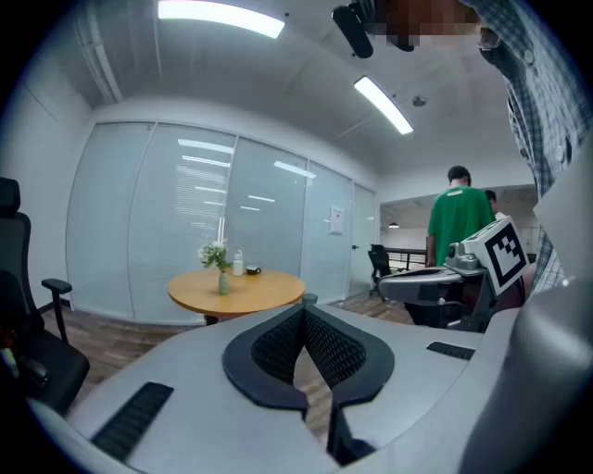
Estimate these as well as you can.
camera to the point at 329,151 longer than camera to the round wooden table at 236,293? Answer yes or no. Yes
What's the range from the camera to the point at 321,289? In metres, please. A rough figure will do. The point at 321,289 is at a depth of 2.2 meters.
Does the point at 342,275 lie beyond 5.7 meters of the camera? Answer yes or no. No
Tell me the distance from the camera to the point at 393,310. In metres, please. A rough figure will do. The camera sees the point at 393,310 at a depth of 1.8 meters.
Of the point at 347,298 and the point at 273,110, which sits deeper in the scene? Given the point at 347,298 and the point at 273,110, the farther one from the lens is the point at 347,298.
Report the point-to-point distance between the round wooden table at 236,293 and the point at 347,298. In metres, please. A rough figure will do. The estimated distance from the point at 347,298 to the round wooden table at 236,293 is 2.3 meters.
Camera distance of the point at 345,294? In metres, please. A rough figure will do. The point at 345,294 appears at a camera distance of 2.5 meters.
